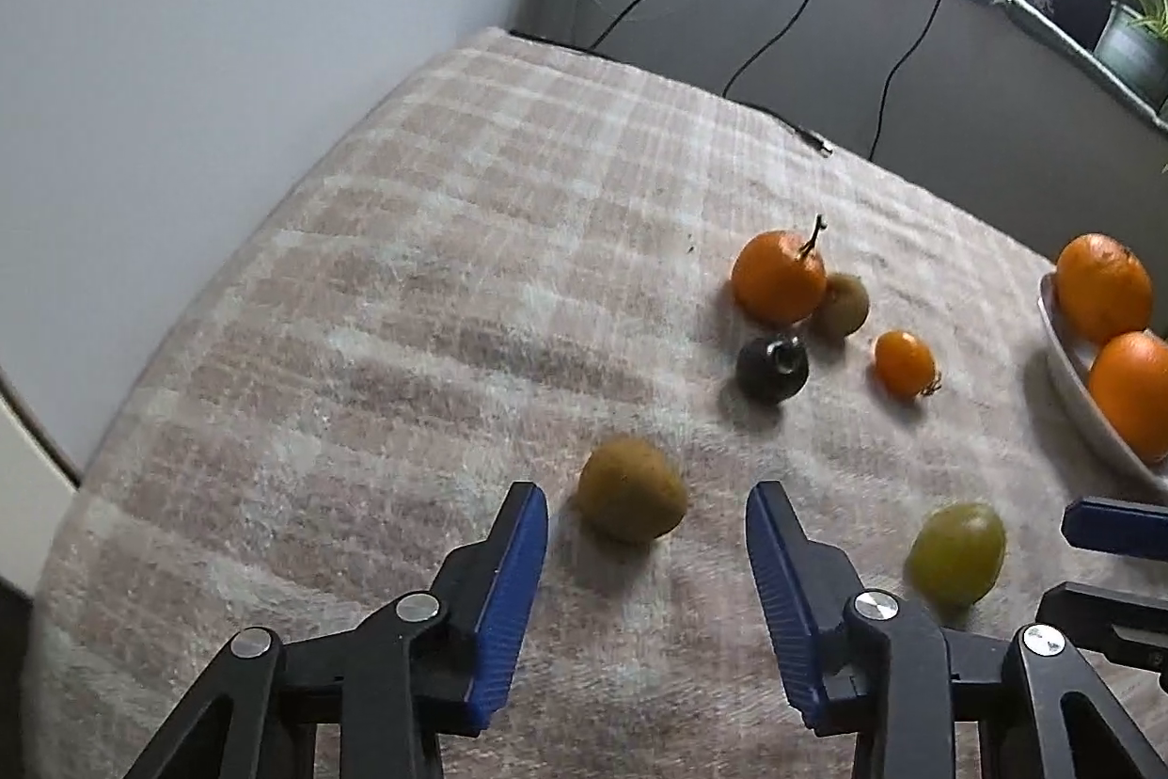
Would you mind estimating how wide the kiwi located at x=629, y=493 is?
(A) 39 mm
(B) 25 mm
B
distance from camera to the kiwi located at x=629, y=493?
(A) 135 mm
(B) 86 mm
A
